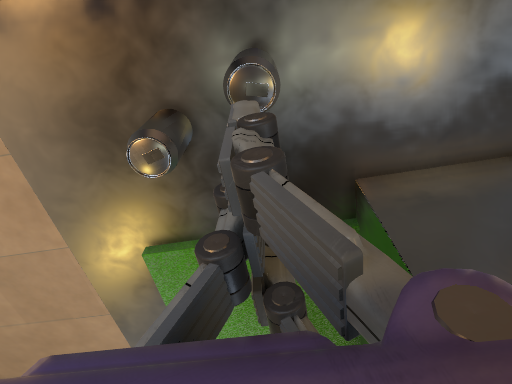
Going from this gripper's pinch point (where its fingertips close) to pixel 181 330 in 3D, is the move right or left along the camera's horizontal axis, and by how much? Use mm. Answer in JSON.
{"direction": "left", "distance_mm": 17}

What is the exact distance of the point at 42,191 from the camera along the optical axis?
0.528 meters

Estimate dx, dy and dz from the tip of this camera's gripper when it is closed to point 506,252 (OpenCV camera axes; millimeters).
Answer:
(267, 67, 175)

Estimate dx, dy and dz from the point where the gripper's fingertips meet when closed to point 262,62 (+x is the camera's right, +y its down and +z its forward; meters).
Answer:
(0.008, -0.133, 0.171)

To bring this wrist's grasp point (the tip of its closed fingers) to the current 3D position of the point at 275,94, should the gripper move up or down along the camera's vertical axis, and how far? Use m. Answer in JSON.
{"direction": "up", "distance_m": 0.102}

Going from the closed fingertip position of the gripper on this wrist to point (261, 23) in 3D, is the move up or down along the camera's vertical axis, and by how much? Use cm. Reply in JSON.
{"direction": "up", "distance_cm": 21.8}

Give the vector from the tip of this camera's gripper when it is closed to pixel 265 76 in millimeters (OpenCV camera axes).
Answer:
(11, -118, 172)

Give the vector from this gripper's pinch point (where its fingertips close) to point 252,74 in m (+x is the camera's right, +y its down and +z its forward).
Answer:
(-0.003, -0.120, 0.171)

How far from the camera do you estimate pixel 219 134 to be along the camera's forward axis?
0.473 metres

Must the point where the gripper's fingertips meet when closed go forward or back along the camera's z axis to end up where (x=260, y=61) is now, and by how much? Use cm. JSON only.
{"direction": "forward", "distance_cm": 17.0}

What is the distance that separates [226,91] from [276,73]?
0.188 ft

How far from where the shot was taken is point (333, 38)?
1.329 ft

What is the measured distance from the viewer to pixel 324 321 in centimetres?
65.3

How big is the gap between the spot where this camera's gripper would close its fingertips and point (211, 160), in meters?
0.359

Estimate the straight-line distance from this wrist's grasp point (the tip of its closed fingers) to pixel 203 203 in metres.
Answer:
0.401

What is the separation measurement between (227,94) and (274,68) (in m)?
0.058

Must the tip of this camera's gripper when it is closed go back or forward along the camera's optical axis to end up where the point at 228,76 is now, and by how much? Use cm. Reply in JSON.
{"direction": "forward", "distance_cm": 17.6}

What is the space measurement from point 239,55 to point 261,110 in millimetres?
76

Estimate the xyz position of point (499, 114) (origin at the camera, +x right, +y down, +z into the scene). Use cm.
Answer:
(36.3, -11.6, 45.3)

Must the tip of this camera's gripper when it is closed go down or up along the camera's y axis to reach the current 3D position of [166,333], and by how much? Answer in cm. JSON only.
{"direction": "down", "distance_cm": 3.6}
